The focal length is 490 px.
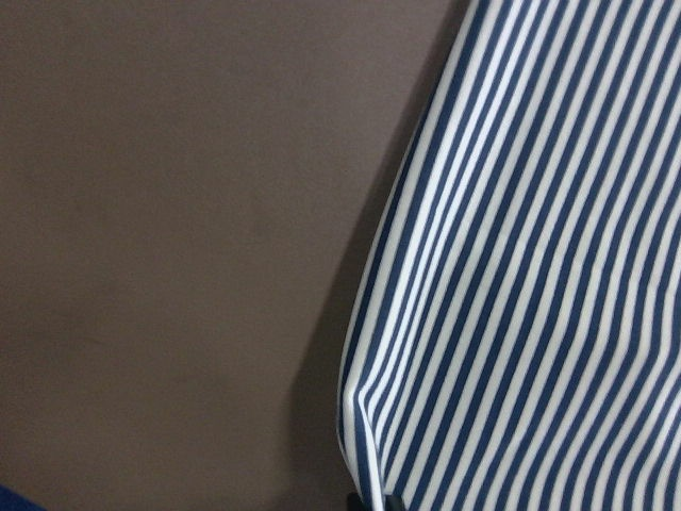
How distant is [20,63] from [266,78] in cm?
6.8

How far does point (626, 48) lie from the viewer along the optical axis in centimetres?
14.7

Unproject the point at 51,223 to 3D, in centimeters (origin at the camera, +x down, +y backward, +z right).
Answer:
(-1.0, -14.2, -8.3)

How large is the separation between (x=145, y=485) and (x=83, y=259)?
7.3 centimetres

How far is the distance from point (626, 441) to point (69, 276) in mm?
183

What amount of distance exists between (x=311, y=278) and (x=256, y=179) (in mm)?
34

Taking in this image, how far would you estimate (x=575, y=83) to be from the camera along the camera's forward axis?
5.82 inches

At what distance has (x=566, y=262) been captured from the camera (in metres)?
0.154

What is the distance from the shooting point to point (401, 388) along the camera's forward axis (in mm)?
154

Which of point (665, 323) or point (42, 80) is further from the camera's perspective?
point (665, 323)

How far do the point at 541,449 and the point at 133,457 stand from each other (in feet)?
0.426

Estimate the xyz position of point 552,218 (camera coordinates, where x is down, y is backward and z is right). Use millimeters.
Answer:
(-12, -152, 65)

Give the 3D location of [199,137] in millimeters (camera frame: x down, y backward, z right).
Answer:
(-35, -143, -41)

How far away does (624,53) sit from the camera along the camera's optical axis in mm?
147

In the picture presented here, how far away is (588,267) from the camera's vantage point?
6.10 inches

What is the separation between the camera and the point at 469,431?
158 mm

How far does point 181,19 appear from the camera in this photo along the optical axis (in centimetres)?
13.9

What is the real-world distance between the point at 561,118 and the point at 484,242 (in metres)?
0.043

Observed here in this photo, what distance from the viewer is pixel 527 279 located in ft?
0.502
